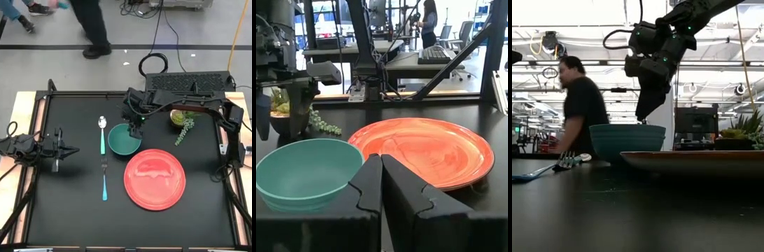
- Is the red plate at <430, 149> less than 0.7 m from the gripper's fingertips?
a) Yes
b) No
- a)
